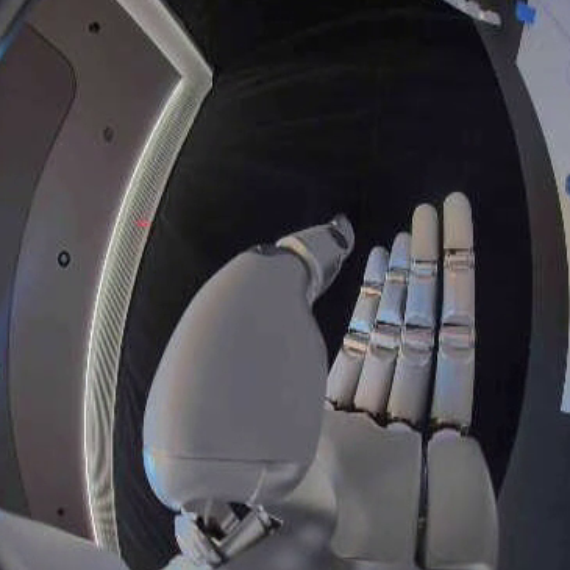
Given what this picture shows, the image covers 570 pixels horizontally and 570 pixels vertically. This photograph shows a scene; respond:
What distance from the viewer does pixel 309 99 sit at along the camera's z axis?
2.686ft

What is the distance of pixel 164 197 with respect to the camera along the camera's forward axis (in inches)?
48.65

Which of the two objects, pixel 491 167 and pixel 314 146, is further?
pixel 314 146

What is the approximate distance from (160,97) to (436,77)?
1639 mm

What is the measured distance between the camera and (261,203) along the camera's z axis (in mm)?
787

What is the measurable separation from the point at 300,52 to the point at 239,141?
602 millimetres

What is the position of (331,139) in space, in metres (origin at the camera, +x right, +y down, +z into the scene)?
(0.163, -0.428, 0.704)

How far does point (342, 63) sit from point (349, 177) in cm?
59.7

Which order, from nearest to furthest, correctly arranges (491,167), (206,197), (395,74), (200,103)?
(491,167) → (395,74) → (206,197) → (200,103)

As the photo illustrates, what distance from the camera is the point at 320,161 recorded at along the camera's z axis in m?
0.703

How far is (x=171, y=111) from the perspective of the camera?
1.225m

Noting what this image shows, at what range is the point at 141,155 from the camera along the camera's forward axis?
1137 mm

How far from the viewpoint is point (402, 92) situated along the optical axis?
1.997ft

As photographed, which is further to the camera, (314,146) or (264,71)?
(264,71)

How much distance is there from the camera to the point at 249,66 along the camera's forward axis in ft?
3.978

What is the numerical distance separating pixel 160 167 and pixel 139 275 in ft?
1.902

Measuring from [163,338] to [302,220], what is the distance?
76.3 cm

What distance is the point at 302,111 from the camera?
2.679 feet

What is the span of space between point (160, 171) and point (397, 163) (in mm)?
1399

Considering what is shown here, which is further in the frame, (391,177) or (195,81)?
(195,81)

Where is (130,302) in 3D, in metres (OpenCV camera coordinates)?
(-0.991, 0.084, 1.177)

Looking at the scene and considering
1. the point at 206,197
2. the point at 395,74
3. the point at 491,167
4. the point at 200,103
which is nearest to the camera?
the point at 491,167

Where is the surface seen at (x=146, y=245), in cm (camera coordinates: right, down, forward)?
(-89.3, -19.8, 121.3)
